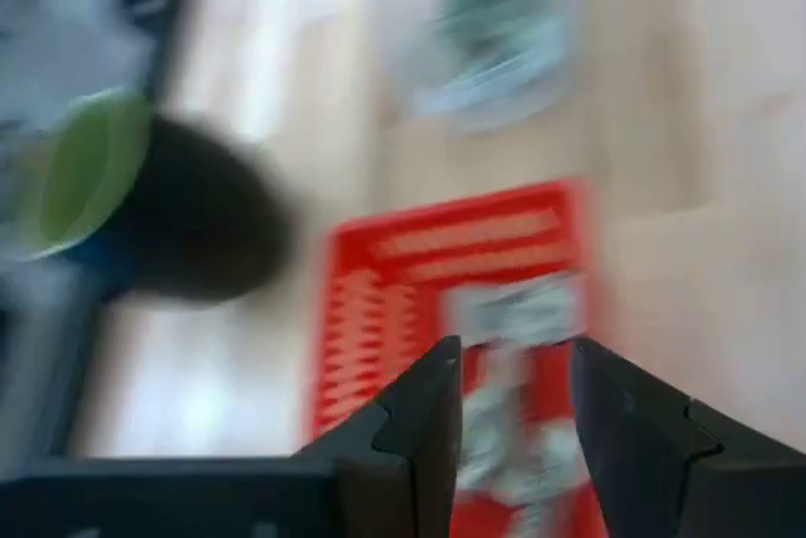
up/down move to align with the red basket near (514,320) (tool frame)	down 0.038 meters
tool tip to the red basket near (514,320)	0.106 meters
